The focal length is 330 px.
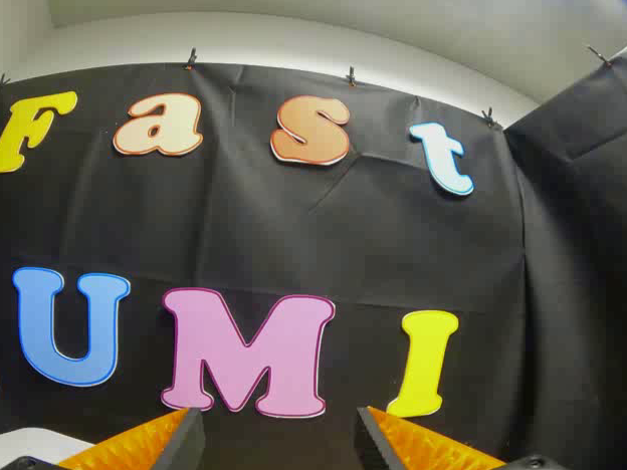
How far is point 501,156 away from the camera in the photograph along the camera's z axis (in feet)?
3.488

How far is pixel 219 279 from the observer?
2.049 feet

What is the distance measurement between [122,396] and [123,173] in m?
0.587

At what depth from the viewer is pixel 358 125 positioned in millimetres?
883

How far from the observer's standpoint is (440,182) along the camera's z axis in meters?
0.874

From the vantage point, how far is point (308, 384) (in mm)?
611

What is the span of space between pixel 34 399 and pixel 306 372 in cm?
69.7

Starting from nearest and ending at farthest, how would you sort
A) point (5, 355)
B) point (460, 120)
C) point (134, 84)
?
point (5, 355), point (134, 84), point (460, 120)

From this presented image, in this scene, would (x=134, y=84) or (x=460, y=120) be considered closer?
(x=134, y=84)

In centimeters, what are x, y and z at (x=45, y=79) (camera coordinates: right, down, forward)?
(-72.5, -55.2, 56.6)

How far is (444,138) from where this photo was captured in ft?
3.196

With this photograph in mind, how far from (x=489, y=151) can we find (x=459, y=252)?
0.554 m

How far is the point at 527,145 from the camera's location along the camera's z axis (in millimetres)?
1047

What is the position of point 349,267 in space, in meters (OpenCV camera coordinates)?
(0.080, 0.081, 0.706)

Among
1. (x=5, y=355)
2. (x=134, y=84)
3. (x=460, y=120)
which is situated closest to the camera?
(x=5, y=355)

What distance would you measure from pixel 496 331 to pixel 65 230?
45.50 inches

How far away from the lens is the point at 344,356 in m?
0.647

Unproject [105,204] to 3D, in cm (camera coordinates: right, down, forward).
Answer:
(-46.7, -9.4, 61.6)

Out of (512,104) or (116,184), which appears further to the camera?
(512,104)

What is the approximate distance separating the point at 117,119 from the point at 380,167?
2.331ft

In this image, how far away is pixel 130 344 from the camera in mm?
547

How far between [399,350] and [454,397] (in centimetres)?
25.0

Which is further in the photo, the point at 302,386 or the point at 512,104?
the point at 512,104
